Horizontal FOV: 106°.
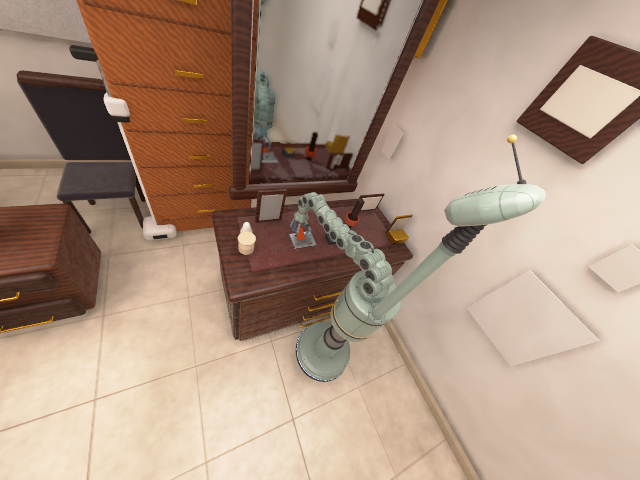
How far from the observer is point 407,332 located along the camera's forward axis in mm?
2310

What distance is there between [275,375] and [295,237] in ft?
3.783

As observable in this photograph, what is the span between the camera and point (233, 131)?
59.48 inches

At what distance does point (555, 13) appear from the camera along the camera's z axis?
1.128m

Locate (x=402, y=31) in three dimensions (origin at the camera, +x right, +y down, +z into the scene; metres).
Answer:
(0.488, -1.233, 1.434)

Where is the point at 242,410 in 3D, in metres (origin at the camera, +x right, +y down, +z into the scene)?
(-0.569, 1.252, 1.780)

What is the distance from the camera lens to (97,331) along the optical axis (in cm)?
185.2

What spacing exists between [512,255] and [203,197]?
2499 millimetres

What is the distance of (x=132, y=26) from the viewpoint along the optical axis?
1321mm

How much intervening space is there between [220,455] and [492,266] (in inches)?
84.91

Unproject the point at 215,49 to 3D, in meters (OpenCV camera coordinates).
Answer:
(-0.659, -1.201, 1.529)

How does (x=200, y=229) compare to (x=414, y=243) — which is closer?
(x=414, y=243)

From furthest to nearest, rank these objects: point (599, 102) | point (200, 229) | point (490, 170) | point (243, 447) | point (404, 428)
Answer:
point (200, 229), point (404, 428), point (243, 447), point (490, 170), point (599, 102)

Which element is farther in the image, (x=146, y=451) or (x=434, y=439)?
(x=434, y=439)

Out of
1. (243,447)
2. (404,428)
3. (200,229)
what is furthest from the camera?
(200,229)

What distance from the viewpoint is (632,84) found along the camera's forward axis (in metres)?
0.939

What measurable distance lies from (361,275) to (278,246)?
2.207 feet

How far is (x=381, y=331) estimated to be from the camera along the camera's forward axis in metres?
2.468

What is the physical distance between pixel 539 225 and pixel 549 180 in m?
0.234

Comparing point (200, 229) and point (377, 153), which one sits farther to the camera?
point (200, 229)

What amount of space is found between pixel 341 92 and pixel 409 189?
0.936 m

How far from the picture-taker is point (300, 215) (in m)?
1.549

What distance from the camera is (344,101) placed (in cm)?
164.0
